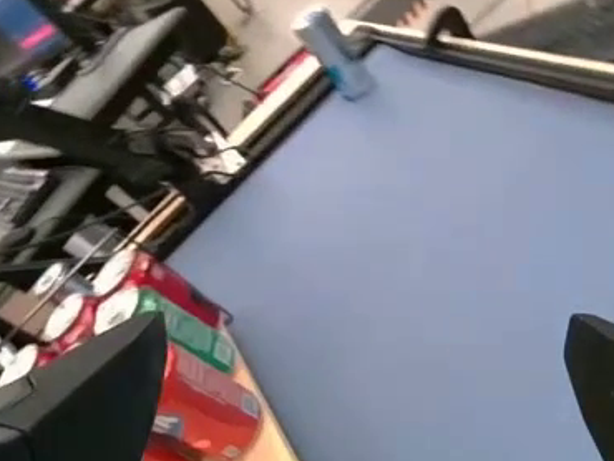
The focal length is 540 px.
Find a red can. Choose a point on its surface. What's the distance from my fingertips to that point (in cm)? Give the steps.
Where the fingertips would meet: pixel (377, 337), depth ≈ 10.9 cm
Red can: pixel (208, 417), depth ≈ 42.1 cm
Ahead = object depth - fingertip depth = 42.1 - 10.9 = 31.2 cm
Right of the fingertips ≈ -10.3 cm
Down from the fingertips ≈ 11.6 cm
Total distance = √(ahead² + right² + down²) = √(31.2² + (-10.3)² + 11.6²) = 34.8 cm
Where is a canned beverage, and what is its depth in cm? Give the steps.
Location: (314, 27)
Opposite edges: (304, 12), (364, 93)
Size in the image = √((364 - 304)² + (93 - 12)²) = 101 px
Physical size ≈ 14.0 cm
Depth = focal length · physical size / size in the image = 540 · 14.0 / 101 = 74.9 cm
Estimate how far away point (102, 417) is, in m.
0.079
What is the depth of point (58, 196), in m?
1.163
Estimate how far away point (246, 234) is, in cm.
75.8
